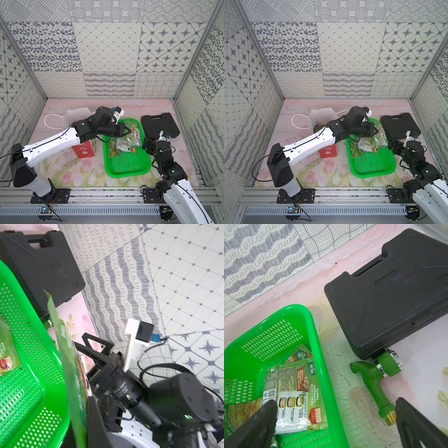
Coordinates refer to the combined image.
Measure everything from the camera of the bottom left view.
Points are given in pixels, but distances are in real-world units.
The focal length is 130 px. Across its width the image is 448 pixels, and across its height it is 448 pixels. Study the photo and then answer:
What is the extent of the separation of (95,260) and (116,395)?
1.661 feet

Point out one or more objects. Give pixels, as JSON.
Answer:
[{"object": "single green packet", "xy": [73, 371]}]

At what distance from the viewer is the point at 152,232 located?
434 millimetres

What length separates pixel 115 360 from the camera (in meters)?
0.225

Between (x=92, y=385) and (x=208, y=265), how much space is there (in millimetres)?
457

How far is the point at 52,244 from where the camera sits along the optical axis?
340 millimetres

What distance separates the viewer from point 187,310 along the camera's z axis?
0.488 meters

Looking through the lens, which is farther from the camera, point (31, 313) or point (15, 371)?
point (15, 371)

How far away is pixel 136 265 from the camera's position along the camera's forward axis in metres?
0.487

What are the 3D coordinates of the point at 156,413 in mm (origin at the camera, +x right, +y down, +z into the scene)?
(71, 122, 236)

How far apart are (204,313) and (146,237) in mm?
300

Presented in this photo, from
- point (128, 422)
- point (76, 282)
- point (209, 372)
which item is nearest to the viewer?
point (128, 422)

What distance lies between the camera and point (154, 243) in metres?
0.443

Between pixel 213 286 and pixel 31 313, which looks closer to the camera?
pixel 31 313

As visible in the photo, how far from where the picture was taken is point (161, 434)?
252 millimetres

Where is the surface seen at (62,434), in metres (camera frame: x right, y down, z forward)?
(-0.109, 0.201, 0.262)

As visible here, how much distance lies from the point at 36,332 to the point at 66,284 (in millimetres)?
194

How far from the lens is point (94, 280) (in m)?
0.570
